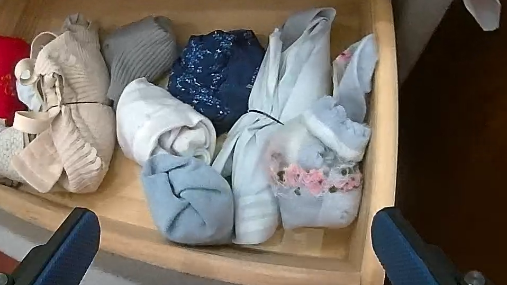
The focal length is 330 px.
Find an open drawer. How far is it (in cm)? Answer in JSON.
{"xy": [381, 95], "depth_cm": 19.3}
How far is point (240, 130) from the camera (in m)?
0.238
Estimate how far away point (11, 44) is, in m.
0.307
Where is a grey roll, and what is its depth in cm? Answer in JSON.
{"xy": [137, 53], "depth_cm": 27.0}
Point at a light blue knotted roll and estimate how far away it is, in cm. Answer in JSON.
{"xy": [185, 201], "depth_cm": 21.0}
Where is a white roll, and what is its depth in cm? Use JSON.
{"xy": [164, 122], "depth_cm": 23.5}
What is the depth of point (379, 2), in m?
0.207
